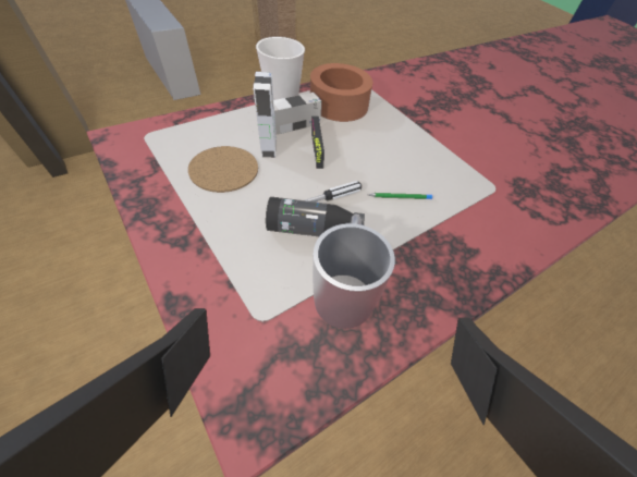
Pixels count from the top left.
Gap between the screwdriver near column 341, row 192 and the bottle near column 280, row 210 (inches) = 0.6
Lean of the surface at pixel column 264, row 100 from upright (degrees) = 0
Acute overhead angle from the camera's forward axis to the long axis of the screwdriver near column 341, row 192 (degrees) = 61
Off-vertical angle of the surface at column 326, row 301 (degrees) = 2
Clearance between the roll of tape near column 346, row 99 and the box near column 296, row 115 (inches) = 0.4
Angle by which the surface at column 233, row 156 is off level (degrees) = 0
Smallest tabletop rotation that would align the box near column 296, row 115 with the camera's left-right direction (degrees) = 28
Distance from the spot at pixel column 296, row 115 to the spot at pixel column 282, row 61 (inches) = 3.2
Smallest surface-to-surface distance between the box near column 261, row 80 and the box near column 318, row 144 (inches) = 2.3
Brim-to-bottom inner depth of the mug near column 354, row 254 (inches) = 3.3
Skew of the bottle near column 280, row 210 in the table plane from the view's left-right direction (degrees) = 7
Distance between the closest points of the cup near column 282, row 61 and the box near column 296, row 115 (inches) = 1.3
